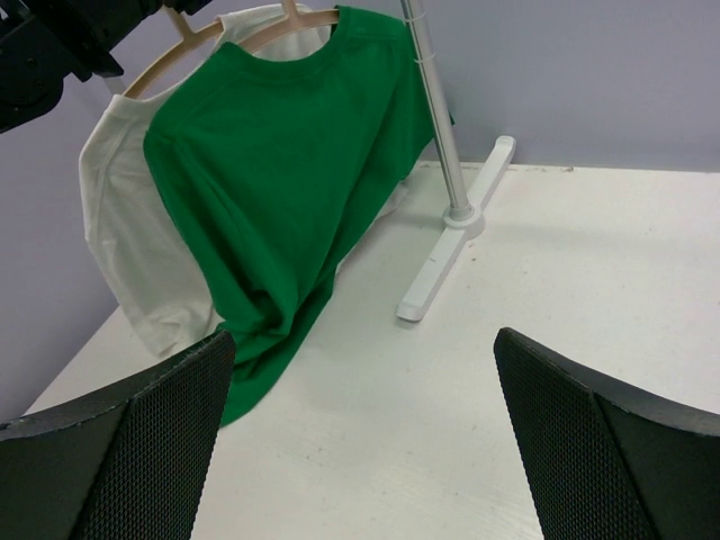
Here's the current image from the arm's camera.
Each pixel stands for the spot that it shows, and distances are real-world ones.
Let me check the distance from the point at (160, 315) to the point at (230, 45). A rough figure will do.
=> Around 394 mm.
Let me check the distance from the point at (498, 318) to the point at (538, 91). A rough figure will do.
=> Around 350 mm.
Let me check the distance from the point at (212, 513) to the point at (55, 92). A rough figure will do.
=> Around 427 mm.
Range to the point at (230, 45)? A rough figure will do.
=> Around 442 mm.
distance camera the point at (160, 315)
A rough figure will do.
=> Around 649 mm.
